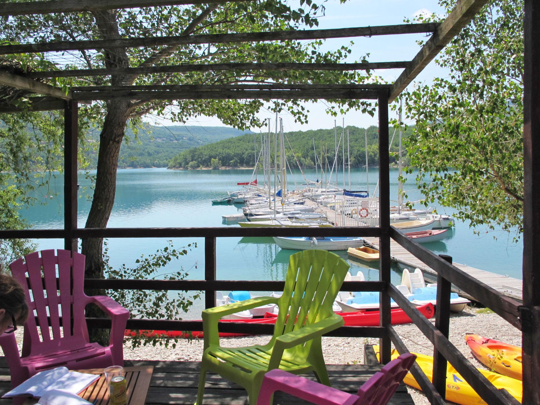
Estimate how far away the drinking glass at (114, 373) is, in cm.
158.4
